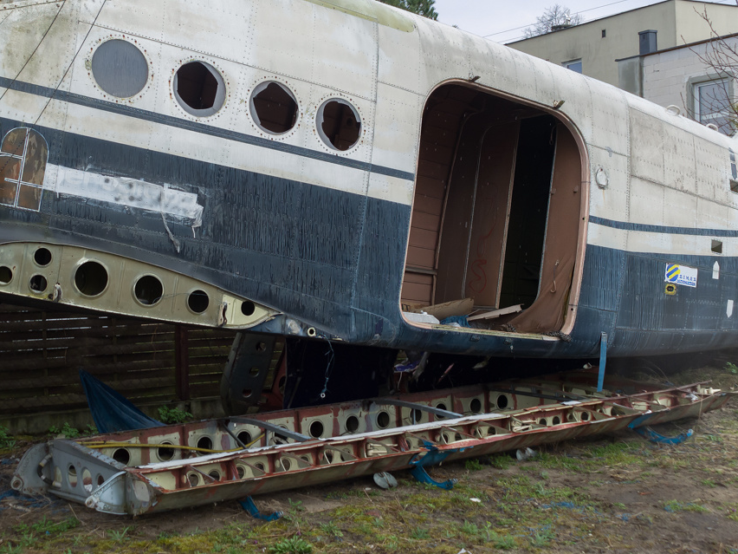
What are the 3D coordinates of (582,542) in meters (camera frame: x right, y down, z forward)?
(1.34, 1.69, 5.26)

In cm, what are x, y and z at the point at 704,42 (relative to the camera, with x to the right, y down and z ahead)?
(966, -688, 2406)

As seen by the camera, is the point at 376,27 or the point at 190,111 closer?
the point at 190,111

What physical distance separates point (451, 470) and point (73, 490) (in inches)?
127

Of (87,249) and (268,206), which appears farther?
(268,206)

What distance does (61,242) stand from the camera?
4.27m

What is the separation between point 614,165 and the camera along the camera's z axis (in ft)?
25.6

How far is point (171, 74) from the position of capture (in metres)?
4.72

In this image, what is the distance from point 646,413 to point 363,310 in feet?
12.0

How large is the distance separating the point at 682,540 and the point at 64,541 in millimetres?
3975

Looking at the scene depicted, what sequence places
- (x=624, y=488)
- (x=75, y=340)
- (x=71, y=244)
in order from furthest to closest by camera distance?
(x=75, y=340), (x=624, y=488), (x=71, y=244)

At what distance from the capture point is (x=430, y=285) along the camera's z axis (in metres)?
8.85

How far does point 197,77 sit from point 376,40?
60.6 inches

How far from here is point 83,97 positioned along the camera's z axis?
4.35 m

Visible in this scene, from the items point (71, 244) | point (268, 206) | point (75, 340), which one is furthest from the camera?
point (75, 340)

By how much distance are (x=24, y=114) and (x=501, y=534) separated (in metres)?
3.95

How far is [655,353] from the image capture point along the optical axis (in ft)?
28.2

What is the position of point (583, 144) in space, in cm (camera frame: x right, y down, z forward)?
(195, -123, 751)

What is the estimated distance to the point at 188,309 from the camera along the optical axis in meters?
4.77

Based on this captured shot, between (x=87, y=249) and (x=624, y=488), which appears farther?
(x=624, y=488)

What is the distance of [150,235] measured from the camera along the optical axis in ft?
15.2

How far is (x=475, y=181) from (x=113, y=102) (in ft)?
17.0

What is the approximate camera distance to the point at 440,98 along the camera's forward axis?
28.1 ft
